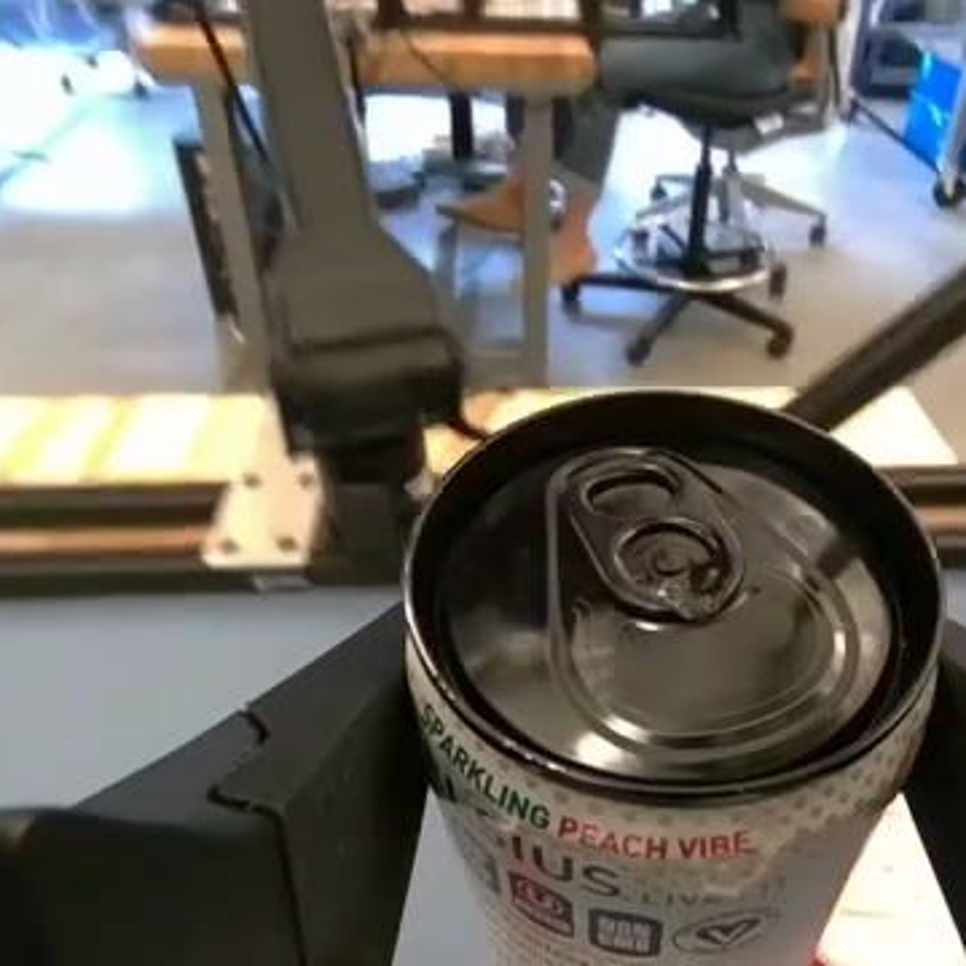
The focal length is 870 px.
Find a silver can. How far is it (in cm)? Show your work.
Pixel: (674, 575)
Opposite edges: (409, 678), (935, 678)
Size in pixels = 935 - 409 = 526 px
Real size ≈ 4.9 cm
Depth = focal length × real size / size in pixels = 870 × 4.9 / 526 = 8.1 cm
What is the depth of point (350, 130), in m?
0.375
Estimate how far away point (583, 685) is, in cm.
8.1
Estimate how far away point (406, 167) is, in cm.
283.2
